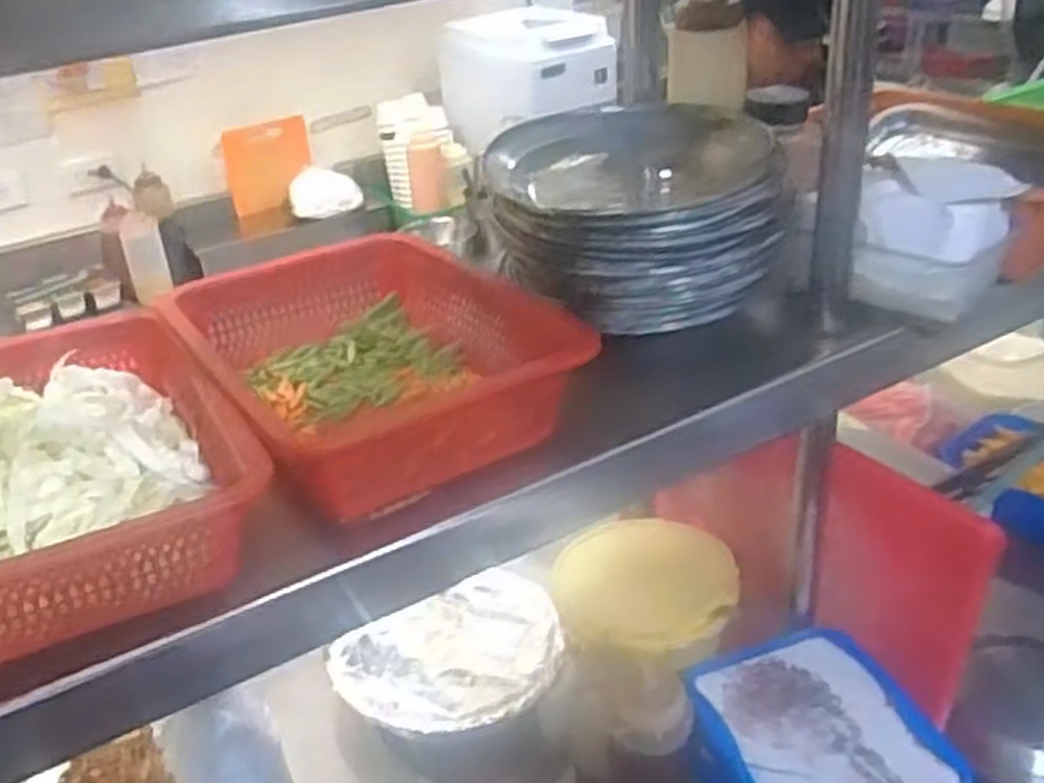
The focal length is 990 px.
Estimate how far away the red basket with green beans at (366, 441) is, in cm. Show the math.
Endpoints: (273, 464), (585, 323)
True size ≈ 24.8 cm
Apparent size = √((585 − 273)² + (464 − 323)²) = 342 px
Depth = focal length × true size ÷ apparent size = 990 × 24.8 ÷ 342 = 71.8 cm
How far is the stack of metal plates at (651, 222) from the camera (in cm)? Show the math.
Endpoints: (481, 216), (789, 216)
True size ≈ 25.1 cm
Apparent size = 789 − 481 = 308 px
Depth = focal length × true size ÷ apparent size = 990 × 25.1 ÷ 308 = 80.7 cm
